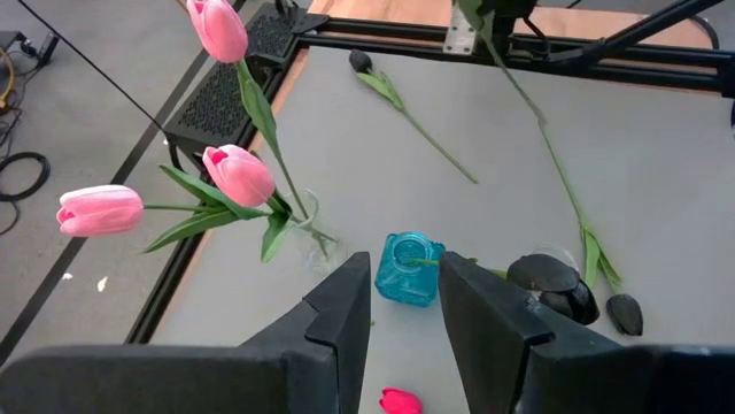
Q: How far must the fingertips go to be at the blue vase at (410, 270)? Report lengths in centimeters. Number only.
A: 26.4
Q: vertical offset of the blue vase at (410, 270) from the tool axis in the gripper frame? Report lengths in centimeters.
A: 12.6 down
